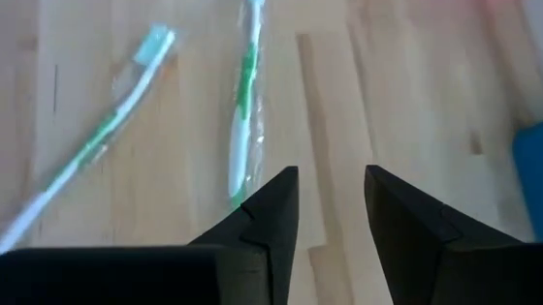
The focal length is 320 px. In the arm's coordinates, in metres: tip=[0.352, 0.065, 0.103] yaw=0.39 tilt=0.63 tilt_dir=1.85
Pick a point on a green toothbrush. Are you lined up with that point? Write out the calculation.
Green toothbrush: at (243, 92)
Spot straight below the gripper: (310, 200)
Gap right in the picture ≈ -0.049 m
Gap up in the picture ≈ 0.074 m
Picture right, in the arm's axes = (cos(yaw), sin(yaw)) = (cos(0.39), sin(0.39)) = (0.925, 0.380)
Picture up, in the arm's axes = (-sin(yaw), cos(yaw)) = (-0.380, 0.925)
Move = gap right × picture right + gap up × picture up = -0.049 × (0.925, 0.380) + 0.074 × (-0.380, 0.925) = (-0.073, 0.050) m
Target = tip + move = (0.352, 0.065) + (-0.073, 0.050) = (0.279, 0.115) m
Distance to move = √((-0.073)² + 0.050²) = 0.088 m
Lined up (within 0.02 m)? 0.088 ≥ 0.02, so no
